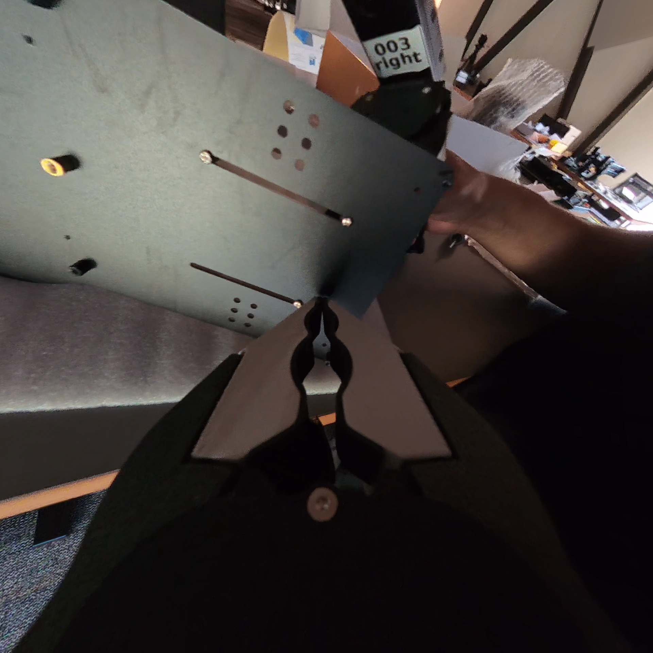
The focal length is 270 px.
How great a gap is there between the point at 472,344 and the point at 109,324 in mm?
285

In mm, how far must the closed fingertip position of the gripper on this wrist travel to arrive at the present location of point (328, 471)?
101

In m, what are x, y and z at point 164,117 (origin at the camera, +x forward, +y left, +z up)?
(0.112, 0.067, 0.086)

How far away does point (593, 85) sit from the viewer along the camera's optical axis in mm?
4681

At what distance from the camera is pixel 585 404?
171 mm

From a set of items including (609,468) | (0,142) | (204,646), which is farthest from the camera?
(609,468)

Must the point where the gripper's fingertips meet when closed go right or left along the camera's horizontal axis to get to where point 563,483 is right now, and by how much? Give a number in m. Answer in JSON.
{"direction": "right", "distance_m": 0.140}

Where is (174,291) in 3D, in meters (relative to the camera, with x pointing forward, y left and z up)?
(0.166, 0.092, 0.021)

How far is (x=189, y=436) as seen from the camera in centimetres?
6.8

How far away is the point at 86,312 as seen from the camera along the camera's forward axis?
6.27 inches

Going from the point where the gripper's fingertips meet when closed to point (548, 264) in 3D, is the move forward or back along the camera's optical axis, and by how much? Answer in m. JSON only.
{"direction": "forward", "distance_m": 0.142}

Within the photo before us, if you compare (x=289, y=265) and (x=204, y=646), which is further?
(x=289, y=265)

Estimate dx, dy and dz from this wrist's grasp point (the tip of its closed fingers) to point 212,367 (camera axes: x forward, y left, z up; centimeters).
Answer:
(1.1, 6.8, -3.9)

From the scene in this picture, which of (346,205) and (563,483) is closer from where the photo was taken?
(346,205)

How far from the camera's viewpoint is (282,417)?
2.85 inches

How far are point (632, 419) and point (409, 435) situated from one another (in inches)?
6.52

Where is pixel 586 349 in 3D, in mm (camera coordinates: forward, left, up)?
(190, -180, -16)

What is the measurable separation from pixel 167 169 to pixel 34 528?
127.9 cm

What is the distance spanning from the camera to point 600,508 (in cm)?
14.1

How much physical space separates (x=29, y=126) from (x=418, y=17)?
0.20 m

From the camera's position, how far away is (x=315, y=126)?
0.11 meters

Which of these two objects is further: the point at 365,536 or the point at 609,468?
the point at 609,468

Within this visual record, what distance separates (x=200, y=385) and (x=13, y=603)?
1.29m

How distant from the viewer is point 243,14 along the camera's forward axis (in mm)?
4275

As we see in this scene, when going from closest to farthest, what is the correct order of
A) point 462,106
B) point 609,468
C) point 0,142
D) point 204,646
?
point 204,646, point 0,142, point 609,468, point 462,106

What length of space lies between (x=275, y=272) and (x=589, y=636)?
0.497 feet

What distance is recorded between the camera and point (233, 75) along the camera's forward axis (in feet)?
0.34
